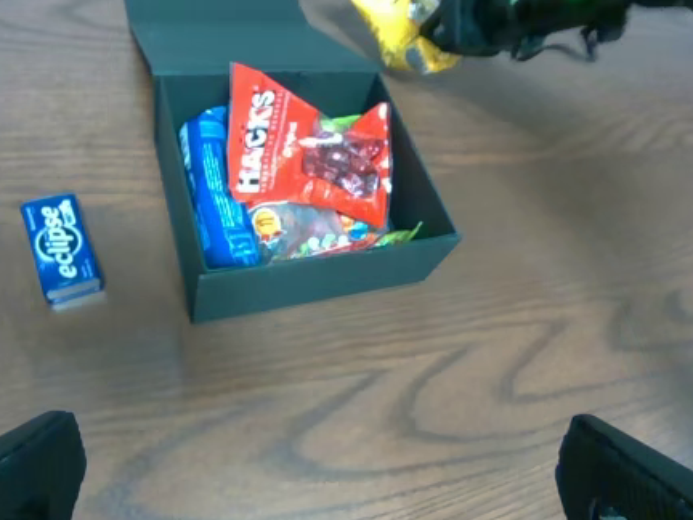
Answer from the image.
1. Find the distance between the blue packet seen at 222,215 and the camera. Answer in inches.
~15.5 in
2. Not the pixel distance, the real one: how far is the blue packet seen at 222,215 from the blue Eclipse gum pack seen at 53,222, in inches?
~4.8 in
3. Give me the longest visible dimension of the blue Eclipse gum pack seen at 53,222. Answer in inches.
~3.2 in
